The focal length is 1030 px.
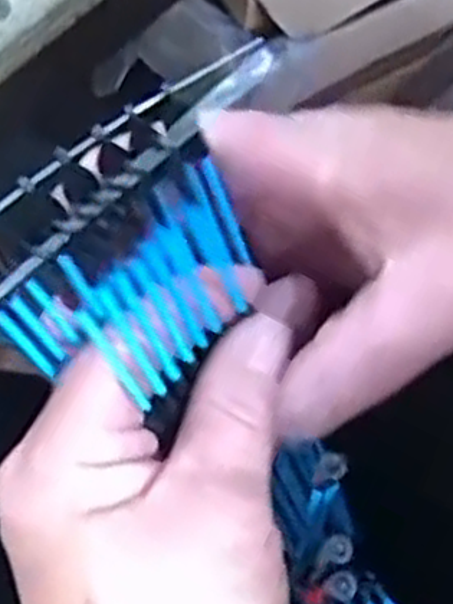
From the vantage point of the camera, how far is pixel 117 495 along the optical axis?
0.228m

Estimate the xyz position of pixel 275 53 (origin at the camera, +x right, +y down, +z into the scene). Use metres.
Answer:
(0.044, -0.220, 0.894)

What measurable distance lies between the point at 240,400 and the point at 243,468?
0.016 metres

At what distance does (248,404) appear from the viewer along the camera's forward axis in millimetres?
241

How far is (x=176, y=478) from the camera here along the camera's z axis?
229 millimetres

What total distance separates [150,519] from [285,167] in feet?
0.278

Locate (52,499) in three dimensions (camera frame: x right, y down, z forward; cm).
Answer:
(-3.7, 4.2, 22.5)

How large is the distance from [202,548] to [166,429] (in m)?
0.033

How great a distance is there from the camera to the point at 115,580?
21.9cm

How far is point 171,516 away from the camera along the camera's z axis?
225 mm

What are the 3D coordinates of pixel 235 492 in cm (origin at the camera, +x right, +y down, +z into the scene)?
(0.2, 4.1, 23.0)

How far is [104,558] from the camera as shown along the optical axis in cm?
22.0

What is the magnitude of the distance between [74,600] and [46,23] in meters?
0.160

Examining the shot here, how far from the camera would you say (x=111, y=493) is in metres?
0.228

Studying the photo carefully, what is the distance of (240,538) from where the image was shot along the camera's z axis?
0.226 metres

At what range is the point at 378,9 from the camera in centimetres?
91.6
